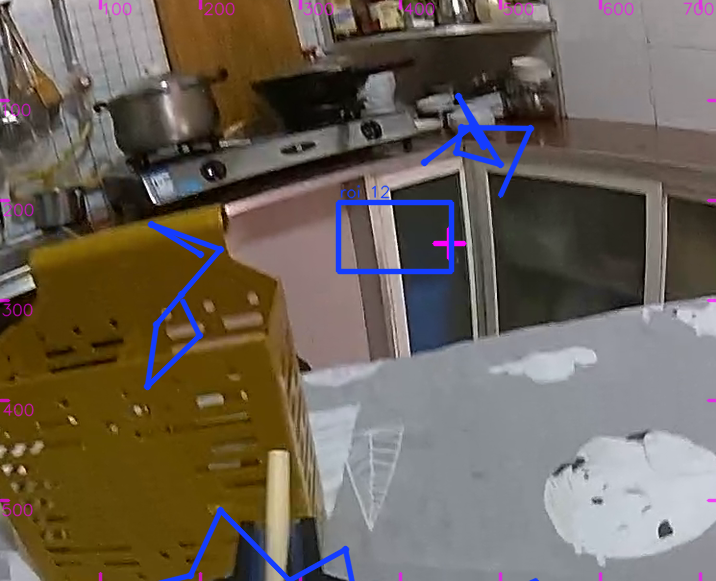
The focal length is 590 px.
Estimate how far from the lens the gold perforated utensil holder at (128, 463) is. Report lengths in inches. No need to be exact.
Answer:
Somewhere near 9 in.
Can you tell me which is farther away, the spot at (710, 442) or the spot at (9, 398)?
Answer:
The spot at (710, 442) sits farther back.
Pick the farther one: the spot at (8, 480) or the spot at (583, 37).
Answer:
I'd go with the spot at (583, 37).
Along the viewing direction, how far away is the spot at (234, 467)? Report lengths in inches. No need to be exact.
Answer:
It's 9 in away.
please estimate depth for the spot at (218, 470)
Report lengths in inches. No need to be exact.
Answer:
9 in.
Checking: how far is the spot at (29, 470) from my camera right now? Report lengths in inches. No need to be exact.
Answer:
9 in, roughly.
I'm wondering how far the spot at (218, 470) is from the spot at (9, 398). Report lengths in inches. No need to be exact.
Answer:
Around 4 in.
